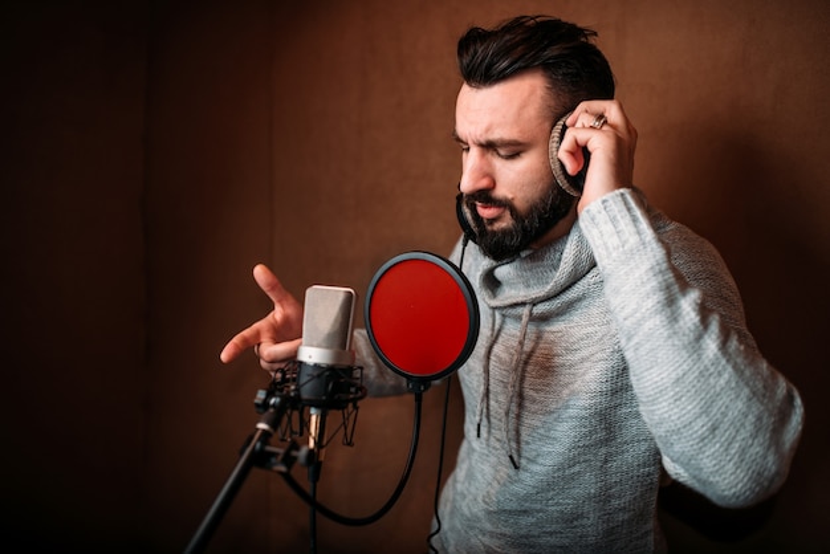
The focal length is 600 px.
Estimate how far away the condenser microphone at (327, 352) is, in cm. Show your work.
Edges: (319, 285), (318, 452)
True size across the line of sight ≈ 24.0 cm
Size in the image = √((319 - 318)² + (452 - 285)²) = 167 px
Depth = focal length · true size / size in the image = 600 · 24.0 / 167 = 86.2 cm
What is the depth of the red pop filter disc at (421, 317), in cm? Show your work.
Edges: (420, 251), (420, 382)
True size across the line of sight ≈ 20.9 cm
Size in the image = 382 - 251 = 131 px
Depth = focal length · true size / size in the image = 600 · 20.9 / 131 = 95.7 cm
